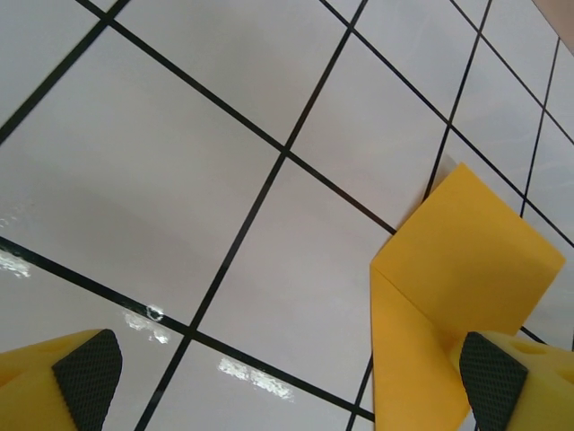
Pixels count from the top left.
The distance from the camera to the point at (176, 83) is 165 mm.
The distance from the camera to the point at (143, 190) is 151 mm.
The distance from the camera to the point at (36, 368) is 70 mm.
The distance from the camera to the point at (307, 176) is 192 mm.
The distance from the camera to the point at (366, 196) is 209 mm.
